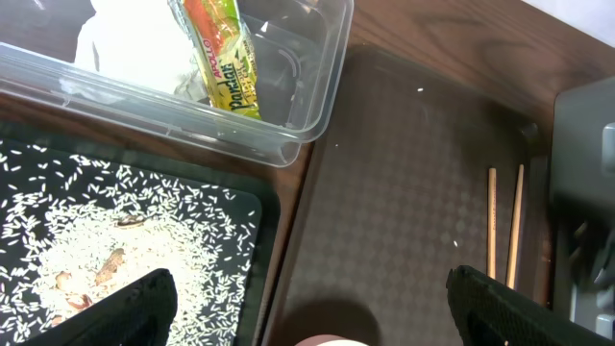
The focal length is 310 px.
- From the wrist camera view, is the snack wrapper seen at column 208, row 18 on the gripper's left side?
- Yes.
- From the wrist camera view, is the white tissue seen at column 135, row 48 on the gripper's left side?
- Yes.
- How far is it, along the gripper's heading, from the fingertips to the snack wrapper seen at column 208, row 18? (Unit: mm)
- About 215mm along the axis.
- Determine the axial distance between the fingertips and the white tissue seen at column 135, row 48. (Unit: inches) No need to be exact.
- Roughly 9in.
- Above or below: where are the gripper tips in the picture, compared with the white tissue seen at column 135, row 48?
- In the picture, the gripper tips are below the white tissue seen at column 135, row 48.
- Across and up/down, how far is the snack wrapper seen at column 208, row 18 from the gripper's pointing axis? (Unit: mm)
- Move 84mm to the left and 74mm up.
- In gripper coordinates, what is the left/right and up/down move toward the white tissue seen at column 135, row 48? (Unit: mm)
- Move the gripper 153mm to the left and 51mm up.
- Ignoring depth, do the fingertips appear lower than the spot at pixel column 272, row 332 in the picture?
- No.
